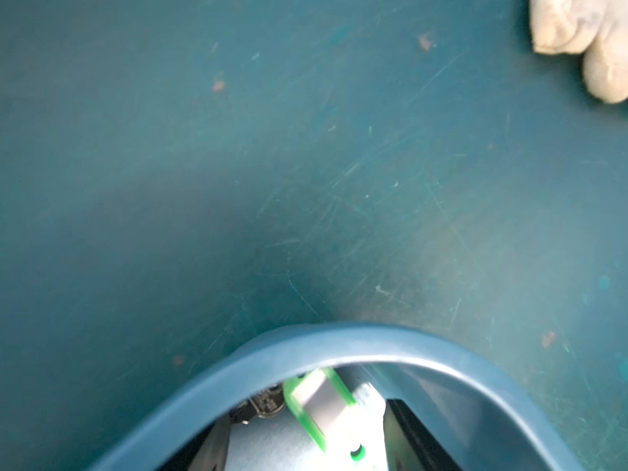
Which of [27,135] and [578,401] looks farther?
[578,401]

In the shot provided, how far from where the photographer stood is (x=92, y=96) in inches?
3.77

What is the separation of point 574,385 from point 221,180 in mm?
189

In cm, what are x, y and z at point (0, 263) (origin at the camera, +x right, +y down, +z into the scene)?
(-10.7, 0.9, 8.6)

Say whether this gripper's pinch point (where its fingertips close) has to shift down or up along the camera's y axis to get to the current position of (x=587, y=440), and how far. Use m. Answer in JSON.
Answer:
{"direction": "down", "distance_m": 0.040}

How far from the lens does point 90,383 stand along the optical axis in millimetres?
89

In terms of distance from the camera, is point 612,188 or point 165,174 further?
point 612,188

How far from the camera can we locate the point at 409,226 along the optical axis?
11.7cm

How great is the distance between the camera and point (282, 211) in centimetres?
10.6

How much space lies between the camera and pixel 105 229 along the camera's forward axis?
0.307 feet

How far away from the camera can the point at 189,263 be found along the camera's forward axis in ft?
0.322

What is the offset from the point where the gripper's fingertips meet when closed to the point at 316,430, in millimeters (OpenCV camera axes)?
(4, 14, 3)

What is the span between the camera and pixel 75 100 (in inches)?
3.72

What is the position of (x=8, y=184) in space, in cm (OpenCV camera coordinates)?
(-10.5, -1.7, 8.9)

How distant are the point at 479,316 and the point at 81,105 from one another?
18.0 cm

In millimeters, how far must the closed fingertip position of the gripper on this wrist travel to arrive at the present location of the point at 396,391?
34

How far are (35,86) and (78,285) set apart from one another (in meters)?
0.067

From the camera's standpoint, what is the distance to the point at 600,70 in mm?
132

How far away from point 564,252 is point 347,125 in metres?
0.122

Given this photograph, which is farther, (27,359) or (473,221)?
(473,221)

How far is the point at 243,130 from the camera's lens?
0.105 metres

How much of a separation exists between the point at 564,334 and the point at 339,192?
12.9cm

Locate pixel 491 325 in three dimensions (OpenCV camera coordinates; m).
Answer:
(0.082, 0.039, 0.122)

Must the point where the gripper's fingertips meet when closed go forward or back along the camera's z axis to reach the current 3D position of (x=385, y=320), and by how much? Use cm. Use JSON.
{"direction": "forward", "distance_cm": 1.9}

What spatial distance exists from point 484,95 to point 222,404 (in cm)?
15.7
